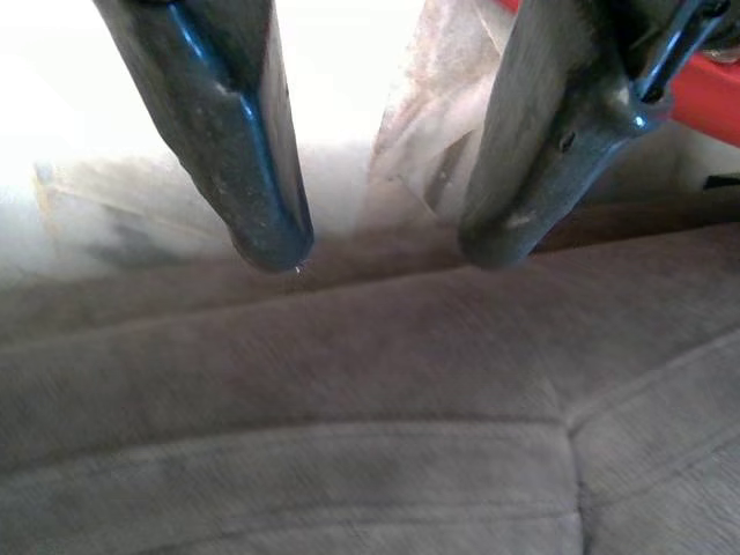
> What's the range from the camera to the spot at pixel (288, 535)? Use a full sentence.
From where the picture was taken, the spot at pixel (288, 535) is about 189 millimeters away.
> Depth estimate for the spot at pixel (494, 453), please. Use a full sentence.
Measured from the camera, the spot at pixel (494, 453) is 216 millimeters away.
> Find how much deeper the spot at pixel (67, 191) is than the spot at pixel (628, 483) in this image. Use a full sentence.
Relative to the camera, the spot at pixel (67, 191) is deeper than the spot at pixel (628, 483) by 269 millimeters.
> Between the spot at pixel (164, 226) and the spot at pixel (720, 426), which is at greater depth? Use a full sentence.
For the spot at pixel (164, 226) versus the spot at pixel (720, 426), the deeper object is the spot at pixel (164, 226).
> Does the spot at pixel (59, 155) fall at a range of less than 1100 millimeters from the camera? Answer yes or no.
yes
> If I drew a straight line from the spot at pixel (67, 191) to the spot at pixel (494, 453), how long would it be? Use a full sentence.
Going straight from the spot at pixel (67, 191) to the spot at pixel (494, 453) covers 511 millimeters.
> I want to know how far the spot at pixel (164, 226) is from the spot at pixel (59, 155). Use a full sentence.
The spot at pixel (59, 155) lies at a distance from the spot at pixel (164, 226) of about 124 millimeters.
